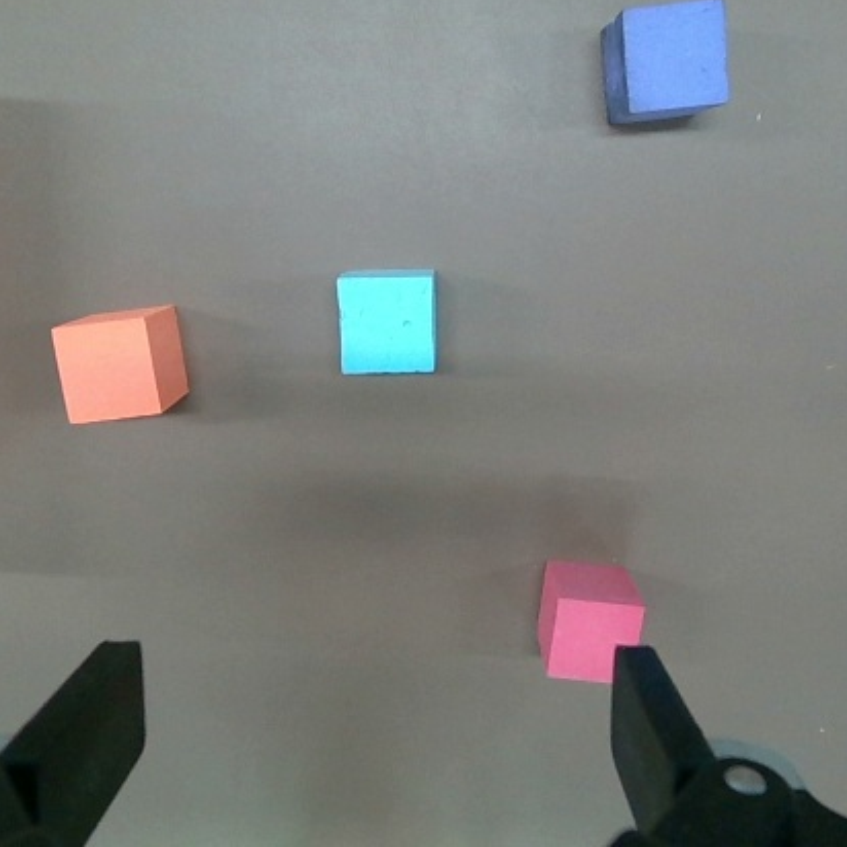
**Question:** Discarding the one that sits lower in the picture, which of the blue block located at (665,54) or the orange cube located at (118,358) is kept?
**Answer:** The blue block.

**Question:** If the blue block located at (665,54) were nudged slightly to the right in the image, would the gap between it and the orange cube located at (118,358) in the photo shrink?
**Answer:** No.

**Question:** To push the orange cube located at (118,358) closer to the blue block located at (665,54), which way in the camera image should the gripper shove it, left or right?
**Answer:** Right.

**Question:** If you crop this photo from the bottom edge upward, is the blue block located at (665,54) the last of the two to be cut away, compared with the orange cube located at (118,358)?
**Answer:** Yes.

